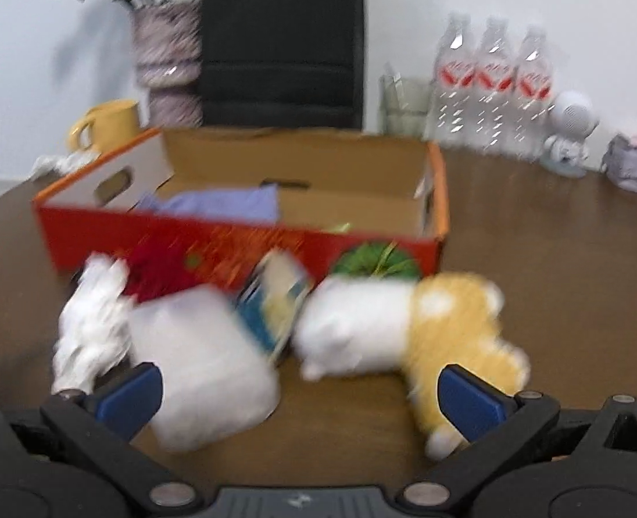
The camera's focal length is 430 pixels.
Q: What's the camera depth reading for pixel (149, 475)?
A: About 2.3 inches
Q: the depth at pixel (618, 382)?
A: About 9.5 inches
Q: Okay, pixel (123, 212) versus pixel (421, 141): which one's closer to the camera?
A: Pixel (123, 212)
